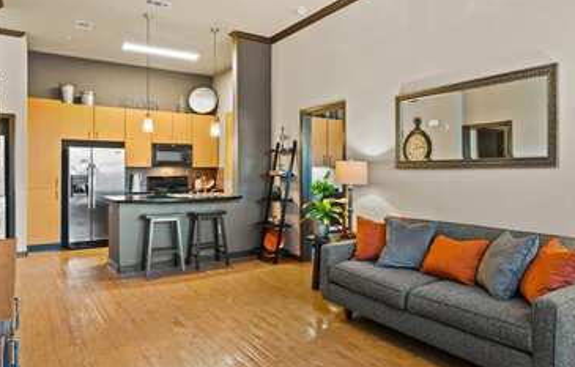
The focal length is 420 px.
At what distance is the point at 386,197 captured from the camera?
170 inches

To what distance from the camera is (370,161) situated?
14.8 ft

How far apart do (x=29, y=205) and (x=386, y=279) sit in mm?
5889

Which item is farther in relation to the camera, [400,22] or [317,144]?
[317,144]

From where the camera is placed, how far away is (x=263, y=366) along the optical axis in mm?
2861

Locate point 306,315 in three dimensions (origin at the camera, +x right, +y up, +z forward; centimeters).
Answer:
(19, -116, 376)

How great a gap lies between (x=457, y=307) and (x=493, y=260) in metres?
0.44

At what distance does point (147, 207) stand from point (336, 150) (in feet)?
10.5

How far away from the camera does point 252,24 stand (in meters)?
5.82

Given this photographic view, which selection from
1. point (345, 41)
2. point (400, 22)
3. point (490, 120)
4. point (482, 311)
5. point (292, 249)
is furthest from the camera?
point (292, 249)

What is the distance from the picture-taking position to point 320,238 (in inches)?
185

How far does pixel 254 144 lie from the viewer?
634 cm

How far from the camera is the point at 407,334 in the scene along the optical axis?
9.86 feet

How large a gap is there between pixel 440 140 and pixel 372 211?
114 cm

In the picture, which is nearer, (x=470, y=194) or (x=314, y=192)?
(x=470, y=194)

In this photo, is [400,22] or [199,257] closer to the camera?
[400,22]

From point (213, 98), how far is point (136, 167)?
1.90 m

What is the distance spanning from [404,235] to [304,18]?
10.9 ft

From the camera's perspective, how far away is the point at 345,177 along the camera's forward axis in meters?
4.37

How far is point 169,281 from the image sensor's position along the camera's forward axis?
16.7 feet

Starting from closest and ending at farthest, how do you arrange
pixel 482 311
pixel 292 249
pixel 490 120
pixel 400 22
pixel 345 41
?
pixel 482 311, pixel 490 120, pixel 400 22, pixel 345 41, pixel 292 249

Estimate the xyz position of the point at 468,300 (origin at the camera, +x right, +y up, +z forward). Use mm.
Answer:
(1155, -735, 2586)

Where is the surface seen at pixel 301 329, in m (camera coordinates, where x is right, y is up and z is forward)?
(0.14, -1.17, 3.45)
